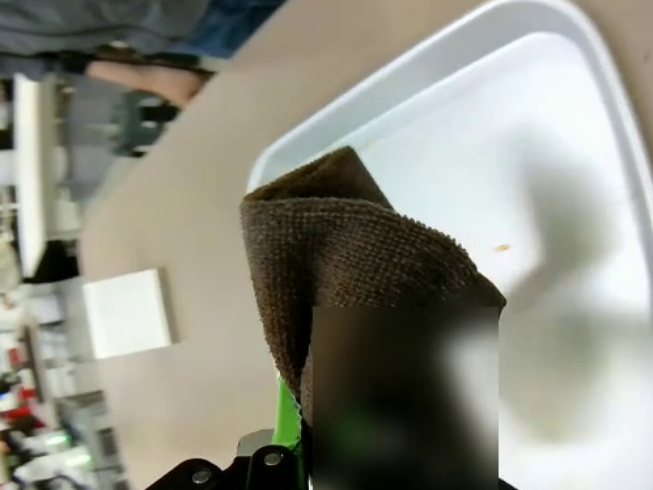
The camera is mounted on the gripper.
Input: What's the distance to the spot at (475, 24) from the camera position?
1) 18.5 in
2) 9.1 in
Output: 2) 9.1 in
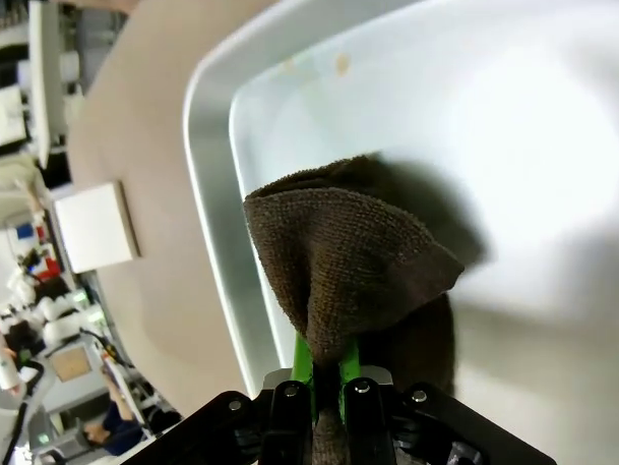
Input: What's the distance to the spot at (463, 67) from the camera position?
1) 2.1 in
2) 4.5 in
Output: 2) 4.5 in
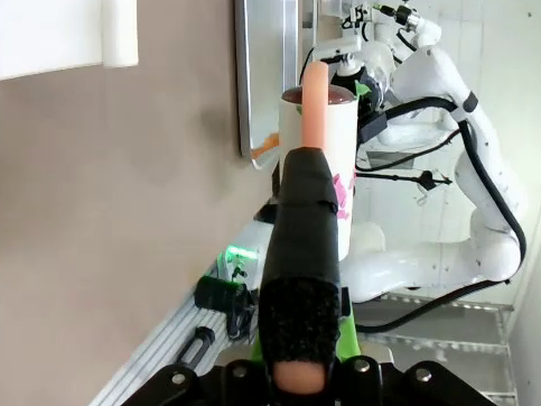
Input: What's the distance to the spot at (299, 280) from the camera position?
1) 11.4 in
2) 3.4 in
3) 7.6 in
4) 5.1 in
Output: 2) 3.4 in
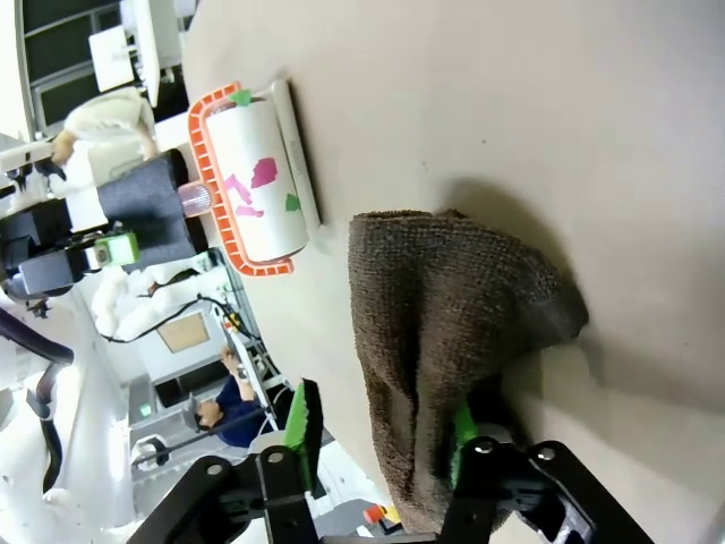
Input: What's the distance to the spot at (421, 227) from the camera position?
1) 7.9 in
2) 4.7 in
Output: 2) 4.7 in
